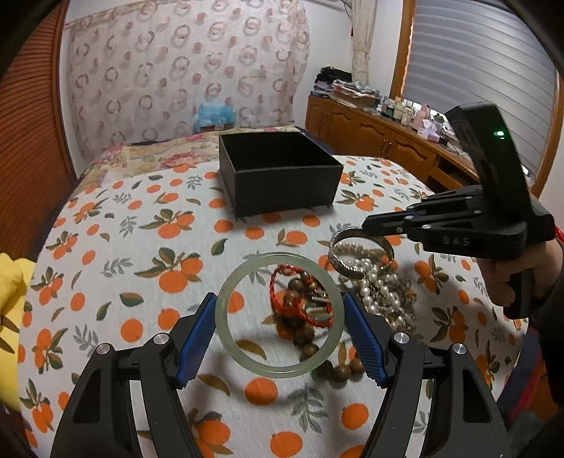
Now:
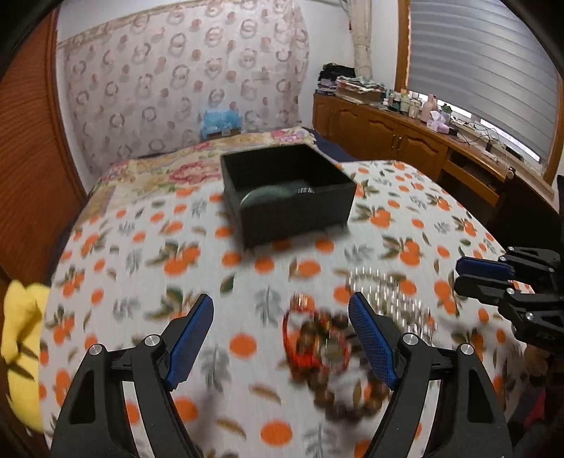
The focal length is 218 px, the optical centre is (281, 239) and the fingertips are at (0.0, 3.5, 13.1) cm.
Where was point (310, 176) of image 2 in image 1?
[301, 160]
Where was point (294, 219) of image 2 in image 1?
[285, 193]
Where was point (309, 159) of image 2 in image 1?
[302, 144]
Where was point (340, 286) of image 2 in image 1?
[324, 254]
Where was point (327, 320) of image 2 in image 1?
[312, 281]
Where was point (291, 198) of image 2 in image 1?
[283, 170]
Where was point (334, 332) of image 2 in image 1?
[319, 293]
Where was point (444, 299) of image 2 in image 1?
[425, 278]
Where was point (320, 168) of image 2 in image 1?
[311, 153]
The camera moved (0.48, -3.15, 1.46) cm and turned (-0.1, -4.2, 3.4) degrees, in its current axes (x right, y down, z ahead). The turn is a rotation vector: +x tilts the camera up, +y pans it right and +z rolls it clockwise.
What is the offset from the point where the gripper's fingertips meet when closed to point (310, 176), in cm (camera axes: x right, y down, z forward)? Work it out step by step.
In image 1: (301, 160)
Lens distortion: too large to triangulate
Estimated depth ≈ 30.7 cm
Right of the camera ≈ 4.2 cm
Down from the camera ≈ -9.3 cm
Offset = (right, down, depth) − fingertips = (4.2, -9.3, 30.7) − (0.0, 3.5, 13.1) = (4.2, -12.8, 17.6) cm
Between the fingers? no
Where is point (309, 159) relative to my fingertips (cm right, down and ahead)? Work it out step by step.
In image 1: (302, 144)
Lens distortion: too large to triangulate
Estimated depth ≈ 29.6 cm
Right of the camera ≈ 4.0 cm
Down from the camera ≈ -11.6 cm
Offset = (right, down, depth) − fingertips = (4.0, -11.6, 29.6) − (0.0, 3.5, 13.1) = (4.0, -15.1, 16.5) cm
Between the fingers? no
